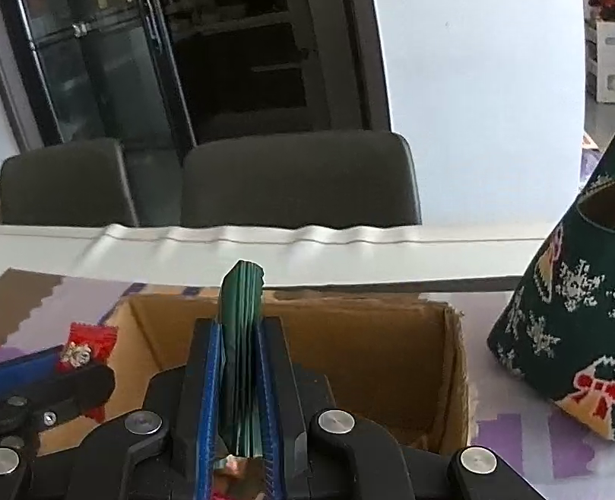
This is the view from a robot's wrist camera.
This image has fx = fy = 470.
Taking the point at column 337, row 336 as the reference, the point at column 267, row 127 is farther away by 2462 mm.
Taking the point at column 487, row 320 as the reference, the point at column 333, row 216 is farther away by 218 mm.
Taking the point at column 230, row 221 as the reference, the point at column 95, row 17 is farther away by 733 mm.
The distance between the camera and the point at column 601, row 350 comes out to 283 mm.
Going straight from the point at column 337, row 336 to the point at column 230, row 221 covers 448 mm.
